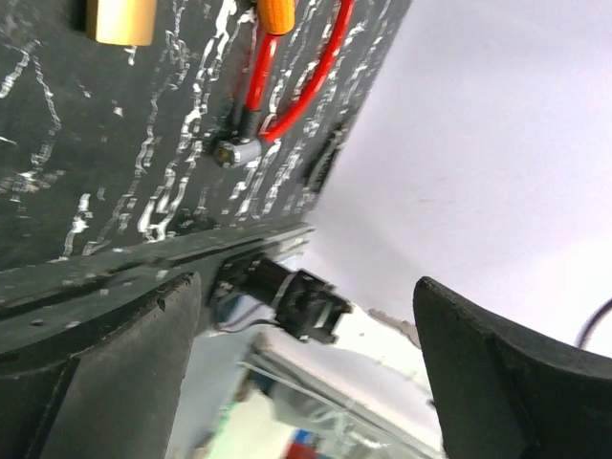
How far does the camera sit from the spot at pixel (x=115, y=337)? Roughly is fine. Somewhere near 9cm.
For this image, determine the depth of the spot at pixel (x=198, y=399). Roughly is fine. 71cm or so.
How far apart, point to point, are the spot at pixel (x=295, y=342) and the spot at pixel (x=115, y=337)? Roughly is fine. About 84cm apart.
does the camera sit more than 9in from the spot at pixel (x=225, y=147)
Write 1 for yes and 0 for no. 1
